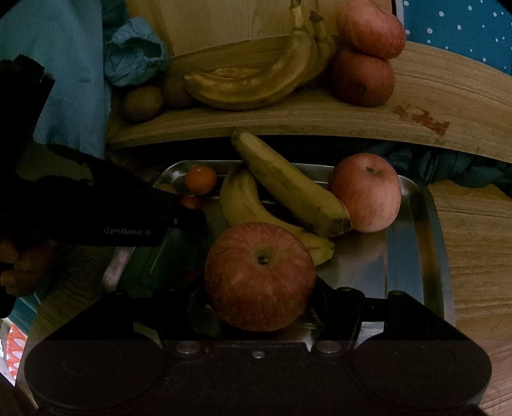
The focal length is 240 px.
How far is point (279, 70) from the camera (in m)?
0.189
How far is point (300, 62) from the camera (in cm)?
18.3
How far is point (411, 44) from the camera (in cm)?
17.6
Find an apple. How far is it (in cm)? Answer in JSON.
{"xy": [260, 276], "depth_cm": 10.2}
